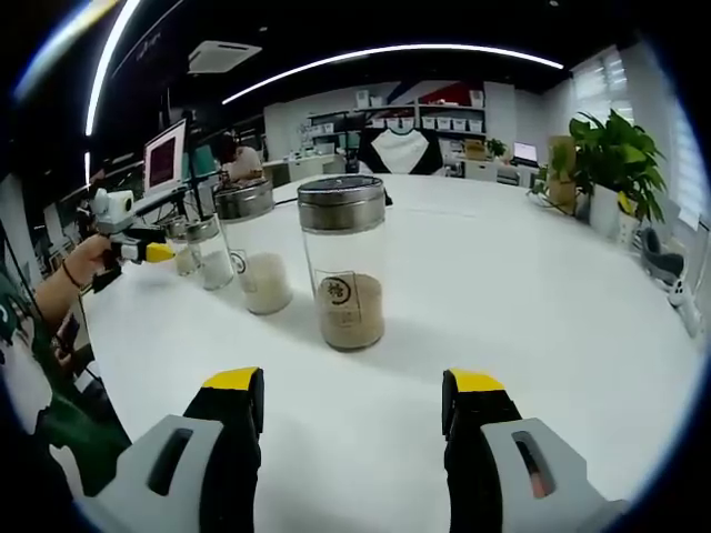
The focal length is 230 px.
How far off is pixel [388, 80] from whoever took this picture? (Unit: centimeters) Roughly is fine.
Somewhere near 382 cm.
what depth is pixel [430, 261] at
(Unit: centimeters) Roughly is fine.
The depth is 29 cm.
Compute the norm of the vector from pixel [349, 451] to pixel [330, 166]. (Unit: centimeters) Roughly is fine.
My estimate is 401 cm.
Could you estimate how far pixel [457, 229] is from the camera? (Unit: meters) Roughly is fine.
Depth: 0.39 m.
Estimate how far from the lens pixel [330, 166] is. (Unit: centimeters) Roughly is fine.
The depth is 367 cm.
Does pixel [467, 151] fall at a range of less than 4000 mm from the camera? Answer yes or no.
yes
